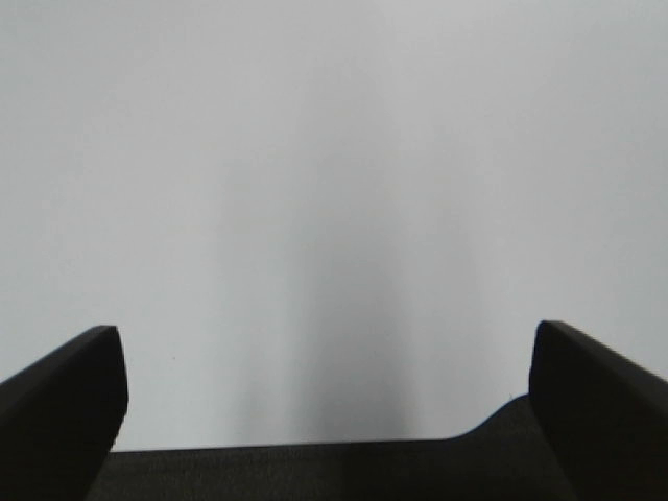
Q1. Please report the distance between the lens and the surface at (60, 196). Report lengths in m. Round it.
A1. 0.34

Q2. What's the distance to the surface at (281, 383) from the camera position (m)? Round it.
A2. 0.31

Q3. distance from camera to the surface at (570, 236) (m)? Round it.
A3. 0.35

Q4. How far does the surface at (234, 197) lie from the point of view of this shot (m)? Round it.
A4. 0.35

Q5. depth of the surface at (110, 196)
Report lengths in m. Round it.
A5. 0.35

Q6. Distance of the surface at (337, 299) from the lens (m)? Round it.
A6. 0.33

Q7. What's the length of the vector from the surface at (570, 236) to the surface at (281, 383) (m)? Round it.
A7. 0.21

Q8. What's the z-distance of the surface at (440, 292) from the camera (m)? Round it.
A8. 0.34

